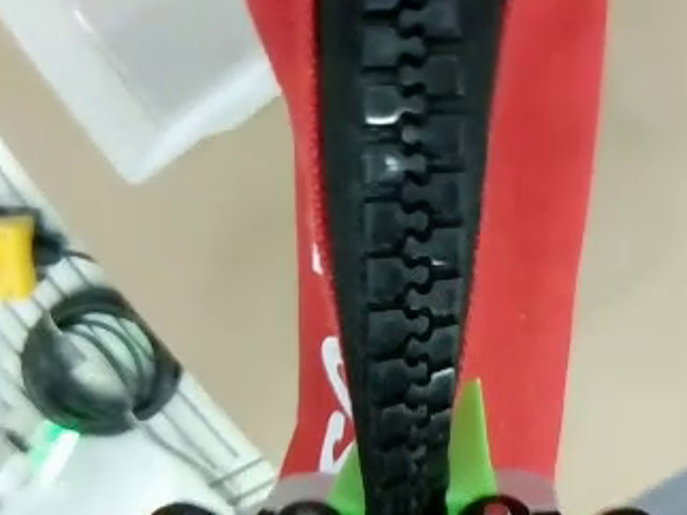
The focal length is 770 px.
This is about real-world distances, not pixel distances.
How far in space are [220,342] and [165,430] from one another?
229 millimetres

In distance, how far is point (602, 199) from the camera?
53.3 centimetres

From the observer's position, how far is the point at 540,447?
0.529 feet

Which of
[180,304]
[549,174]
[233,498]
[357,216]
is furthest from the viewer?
[233,498]

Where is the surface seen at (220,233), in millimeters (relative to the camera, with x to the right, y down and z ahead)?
(-88, -16, 549)

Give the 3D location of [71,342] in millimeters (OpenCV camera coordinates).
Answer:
(-265, 84, 719)

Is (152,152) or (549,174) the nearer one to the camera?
(549,174)

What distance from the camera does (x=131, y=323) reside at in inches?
28.19

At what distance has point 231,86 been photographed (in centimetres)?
46.7

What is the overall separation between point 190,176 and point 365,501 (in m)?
0.44

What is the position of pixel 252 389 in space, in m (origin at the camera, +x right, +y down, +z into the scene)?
(-0.072, 0.104, 0.600)

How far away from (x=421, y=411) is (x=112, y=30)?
1.490 ft

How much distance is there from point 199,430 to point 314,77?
718mm

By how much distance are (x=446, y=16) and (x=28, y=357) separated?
71.8cm

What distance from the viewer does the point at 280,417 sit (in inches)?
24.02

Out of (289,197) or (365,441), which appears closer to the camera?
(365,441)

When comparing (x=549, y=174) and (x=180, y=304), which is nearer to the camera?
(x=549, y=174)

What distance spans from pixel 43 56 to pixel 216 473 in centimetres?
50.1

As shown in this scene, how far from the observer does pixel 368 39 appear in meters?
0.09

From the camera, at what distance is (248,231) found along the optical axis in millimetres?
547

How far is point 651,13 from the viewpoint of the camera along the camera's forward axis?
47.9 centimetres

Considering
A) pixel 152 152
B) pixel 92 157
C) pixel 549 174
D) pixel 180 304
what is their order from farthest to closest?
pixel 180 304 > pixel 92 157 > pixel 152 152 > pixel 549 174

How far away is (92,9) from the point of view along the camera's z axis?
484mm
